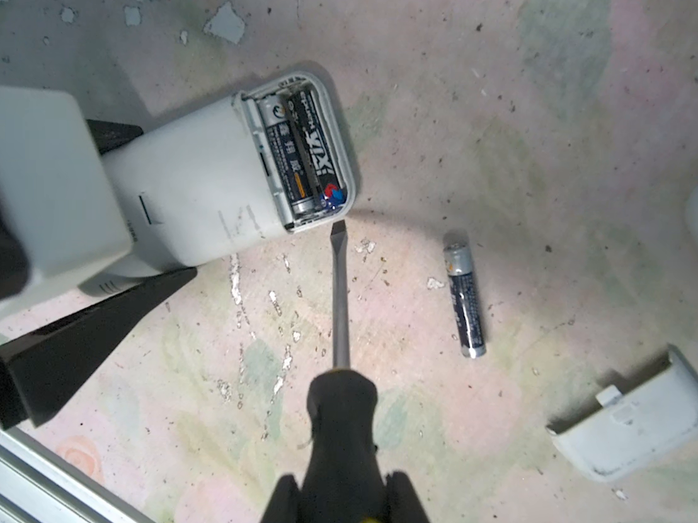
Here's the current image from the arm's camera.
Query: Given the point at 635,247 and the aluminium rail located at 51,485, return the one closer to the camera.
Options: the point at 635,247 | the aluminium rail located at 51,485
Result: the point at 635,247
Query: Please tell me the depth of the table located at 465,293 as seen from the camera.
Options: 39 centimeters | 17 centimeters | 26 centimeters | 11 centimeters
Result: 17 centimeters
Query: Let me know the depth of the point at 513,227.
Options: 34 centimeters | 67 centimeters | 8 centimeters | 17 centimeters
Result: 17 centimeters
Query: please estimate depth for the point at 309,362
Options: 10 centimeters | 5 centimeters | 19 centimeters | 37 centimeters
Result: 19 centimeters
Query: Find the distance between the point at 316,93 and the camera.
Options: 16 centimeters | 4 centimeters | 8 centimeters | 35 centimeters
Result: 16 centimeters
